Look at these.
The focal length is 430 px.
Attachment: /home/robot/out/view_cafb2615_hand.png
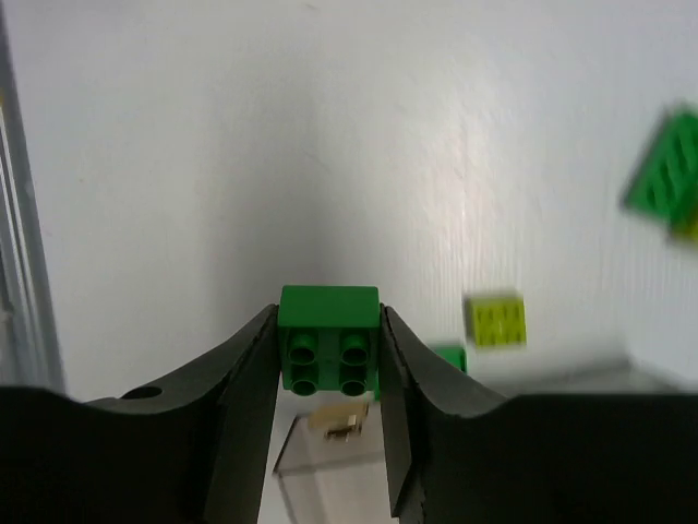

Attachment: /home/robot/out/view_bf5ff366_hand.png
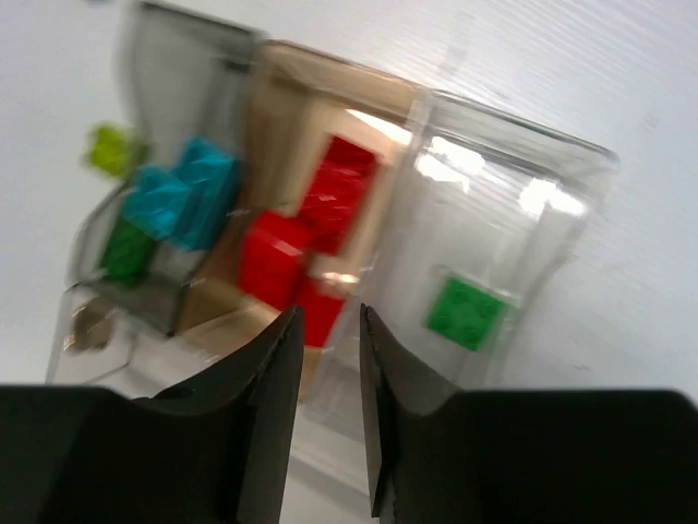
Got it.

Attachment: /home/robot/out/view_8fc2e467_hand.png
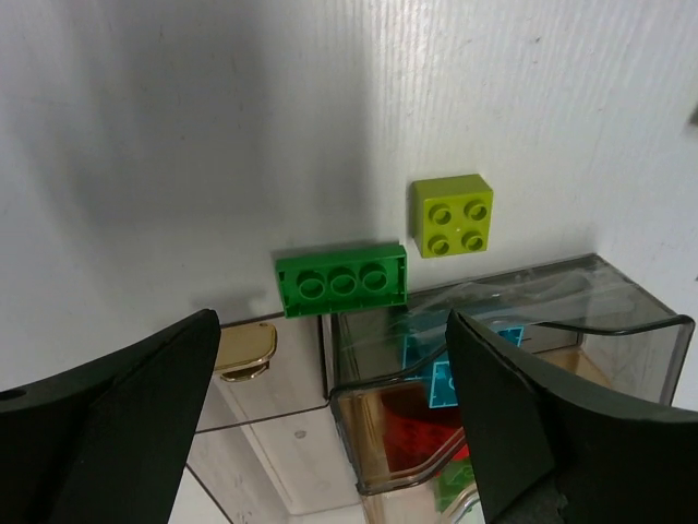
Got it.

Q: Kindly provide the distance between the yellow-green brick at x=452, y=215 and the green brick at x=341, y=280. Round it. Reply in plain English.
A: Estimated: 6 cm.
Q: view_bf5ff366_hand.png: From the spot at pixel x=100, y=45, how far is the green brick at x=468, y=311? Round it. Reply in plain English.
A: I'd say 31 cm.
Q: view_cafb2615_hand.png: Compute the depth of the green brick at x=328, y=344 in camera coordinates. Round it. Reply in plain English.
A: The camera is 13 cm from the green brick at x=328, y=344.
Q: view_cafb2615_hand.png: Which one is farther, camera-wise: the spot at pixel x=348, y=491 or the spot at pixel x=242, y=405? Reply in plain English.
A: The spot at pixel x=348, y=491 is more distant.
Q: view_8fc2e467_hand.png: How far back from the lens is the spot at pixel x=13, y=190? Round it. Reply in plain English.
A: Close to 18 cm.
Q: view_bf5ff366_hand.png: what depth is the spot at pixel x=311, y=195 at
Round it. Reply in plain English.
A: Roughly 24 cm from the viewpoint.
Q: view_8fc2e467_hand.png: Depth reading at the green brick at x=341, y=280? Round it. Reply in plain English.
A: That's 22 cm.
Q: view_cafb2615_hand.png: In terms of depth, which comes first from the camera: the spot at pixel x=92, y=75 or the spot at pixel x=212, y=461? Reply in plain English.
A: That would be the spot at pixel x=212, y=461.
